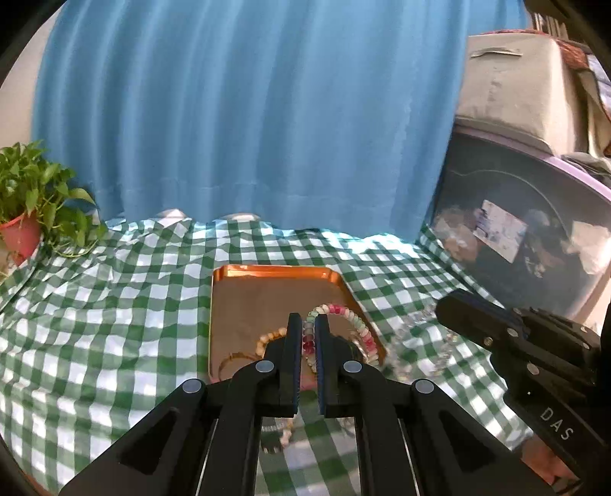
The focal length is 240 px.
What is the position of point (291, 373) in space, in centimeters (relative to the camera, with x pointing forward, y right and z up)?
(7.7, -0.5, -4.1)

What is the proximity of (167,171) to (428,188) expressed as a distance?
70.7 centimetres

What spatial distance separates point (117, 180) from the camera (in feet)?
1.388

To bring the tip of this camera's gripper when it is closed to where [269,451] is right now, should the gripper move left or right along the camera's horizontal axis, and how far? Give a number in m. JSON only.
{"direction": "left", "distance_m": 0.040}

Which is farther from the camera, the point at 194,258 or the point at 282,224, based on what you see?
the point at 282,224

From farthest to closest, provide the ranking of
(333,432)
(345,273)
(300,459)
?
1. (345,273)
2. (333,432)
3. (300,459)

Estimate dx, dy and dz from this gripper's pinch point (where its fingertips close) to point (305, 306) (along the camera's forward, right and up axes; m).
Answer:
(0.276, -0.002, -0.050)

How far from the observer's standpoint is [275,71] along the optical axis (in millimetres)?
416

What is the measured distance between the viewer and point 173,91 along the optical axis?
382mm

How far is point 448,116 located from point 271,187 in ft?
1.724

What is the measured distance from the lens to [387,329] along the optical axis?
38.7 cm

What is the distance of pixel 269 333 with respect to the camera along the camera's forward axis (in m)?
0.331

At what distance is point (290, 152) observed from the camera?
1.588 ft

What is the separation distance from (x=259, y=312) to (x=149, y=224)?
37.0 cm

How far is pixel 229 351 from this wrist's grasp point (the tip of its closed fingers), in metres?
0.216

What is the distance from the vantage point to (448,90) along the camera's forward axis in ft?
1.410

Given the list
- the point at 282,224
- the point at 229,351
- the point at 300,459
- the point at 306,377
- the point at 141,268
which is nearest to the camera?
the point at 300,459

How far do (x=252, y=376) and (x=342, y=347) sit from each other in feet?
0.124

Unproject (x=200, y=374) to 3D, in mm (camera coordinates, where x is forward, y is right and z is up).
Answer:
(245, -132, -146)

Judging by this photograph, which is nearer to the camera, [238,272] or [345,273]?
[238,272]

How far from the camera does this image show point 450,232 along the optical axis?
2.108 feet

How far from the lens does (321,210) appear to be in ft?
1.942

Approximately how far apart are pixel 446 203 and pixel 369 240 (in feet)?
0.969

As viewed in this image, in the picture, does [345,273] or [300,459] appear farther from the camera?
[345,273]

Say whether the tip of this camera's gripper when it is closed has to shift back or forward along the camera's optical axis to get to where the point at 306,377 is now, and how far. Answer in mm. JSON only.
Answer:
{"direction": "forward", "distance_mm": 141}

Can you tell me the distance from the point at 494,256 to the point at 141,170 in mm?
916

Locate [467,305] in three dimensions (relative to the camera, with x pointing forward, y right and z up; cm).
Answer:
(9.8, 8.3, -2.4)
